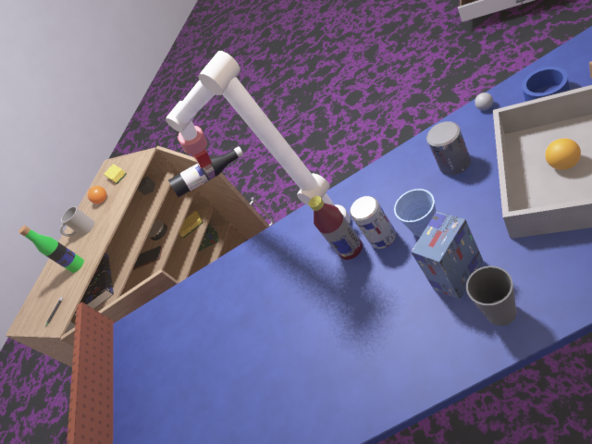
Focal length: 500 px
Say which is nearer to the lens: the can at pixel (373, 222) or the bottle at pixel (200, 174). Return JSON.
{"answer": "can"}
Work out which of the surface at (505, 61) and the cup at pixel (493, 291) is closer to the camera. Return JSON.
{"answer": "cup at pixel (493, 291)"}
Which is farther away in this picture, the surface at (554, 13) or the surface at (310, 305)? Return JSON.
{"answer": "surface at (554, 13)"}
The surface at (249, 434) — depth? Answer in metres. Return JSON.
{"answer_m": 1.036}
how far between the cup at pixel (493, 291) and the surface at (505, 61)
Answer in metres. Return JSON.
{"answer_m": 1.709}
